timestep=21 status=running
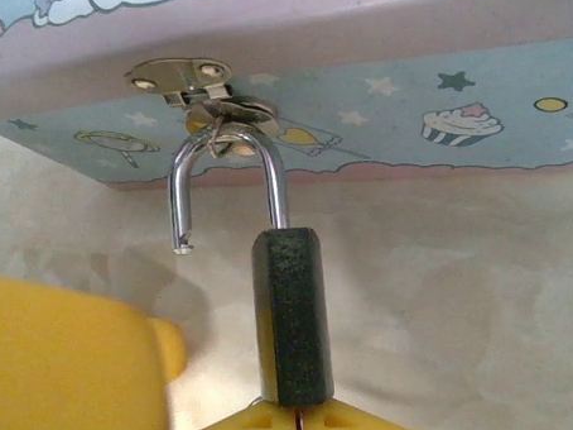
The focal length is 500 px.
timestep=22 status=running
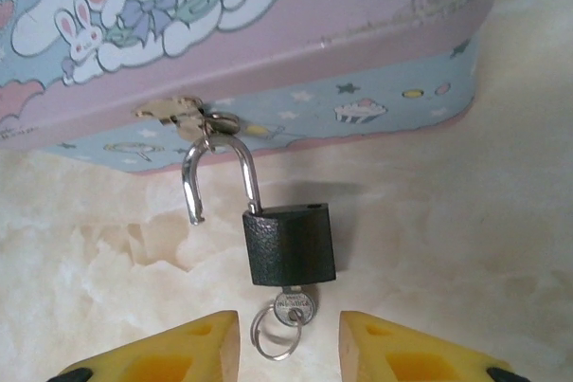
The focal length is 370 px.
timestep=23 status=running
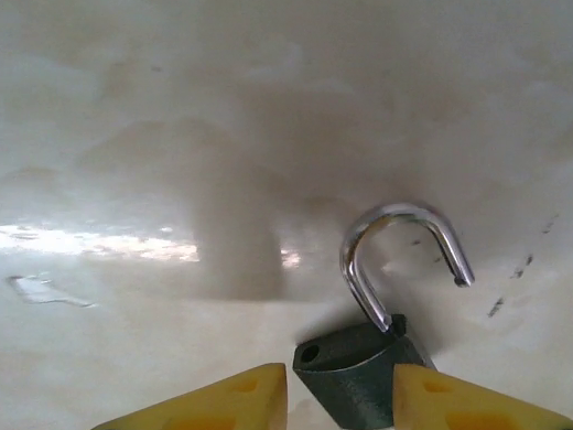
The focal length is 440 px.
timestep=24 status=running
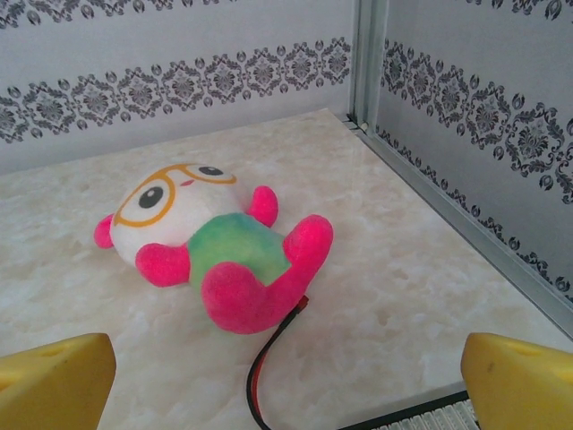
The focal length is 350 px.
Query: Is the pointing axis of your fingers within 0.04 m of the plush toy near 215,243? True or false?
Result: False
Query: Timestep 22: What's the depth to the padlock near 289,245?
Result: Somewhere near 0.132 m.
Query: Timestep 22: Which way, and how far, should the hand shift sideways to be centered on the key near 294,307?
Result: 0.002 m right, roughly.
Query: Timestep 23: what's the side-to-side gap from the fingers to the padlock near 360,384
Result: For the padlock near 360,384: 0.005 m right.
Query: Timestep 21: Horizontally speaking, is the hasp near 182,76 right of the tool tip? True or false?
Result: False
